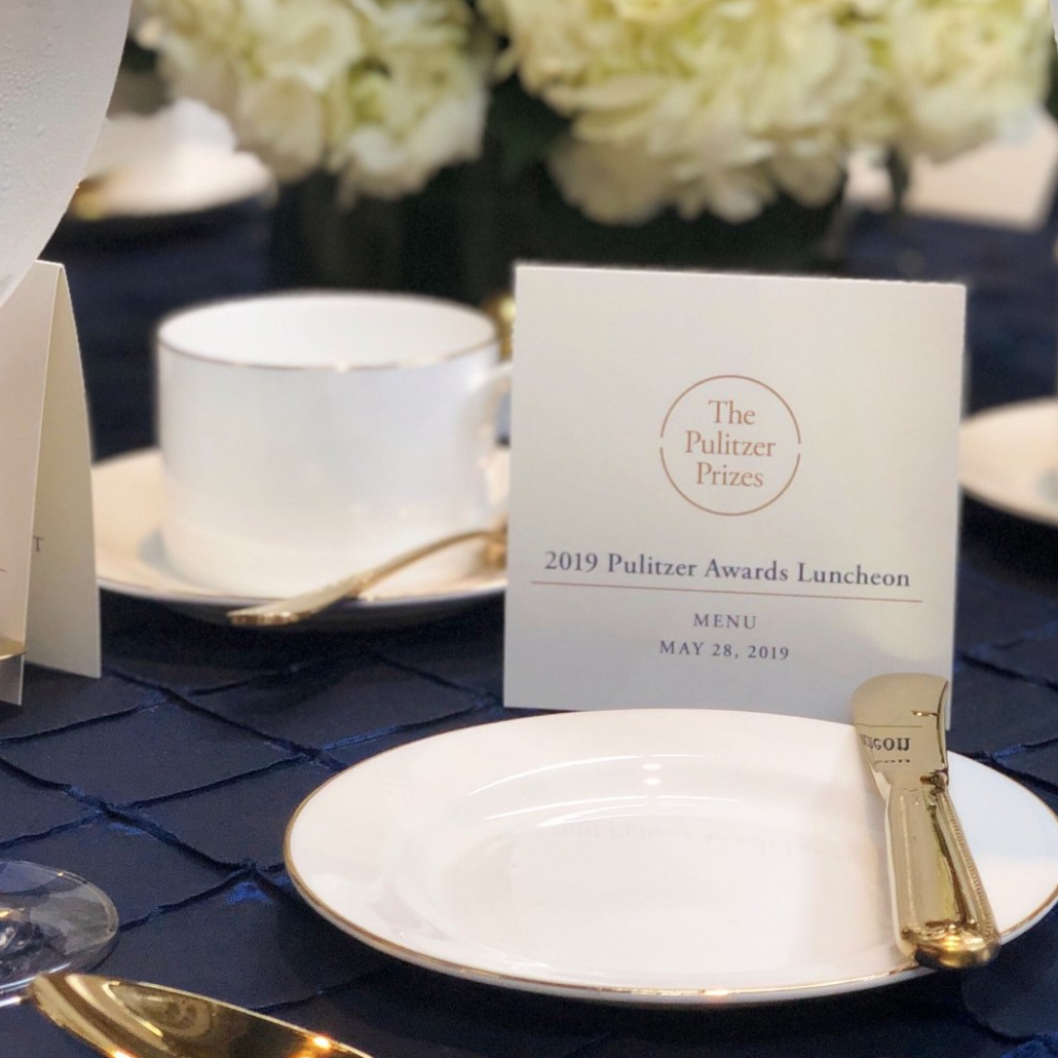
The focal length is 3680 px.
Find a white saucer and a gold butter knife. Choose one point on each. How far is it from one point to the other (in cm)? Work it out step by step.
White saucer: pixel (645, 859), depth ~ 77.0 cm
Gold butter knife: pixel (923, 825), depth ~ 76.8 cm
Difference across the image ~ 5.8 cm
Depth difference = 77.0 - 76.8 = 0.2 cm
Straight-line distance = sqrt(difference across the image**2 + depth difference**2) = sqrt(5.8**2 + 0.2**2) = 5.8 cm
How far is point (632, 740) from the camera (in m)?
0.816
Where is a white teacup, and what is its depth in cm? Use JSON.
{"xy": [324, 435], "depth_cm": 92.4}
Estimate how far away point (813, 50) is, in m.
1.051
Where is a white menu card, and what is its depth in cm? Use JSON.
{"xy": [729, 488], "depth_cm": 87.2}
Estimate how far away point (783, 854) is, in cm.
77.3
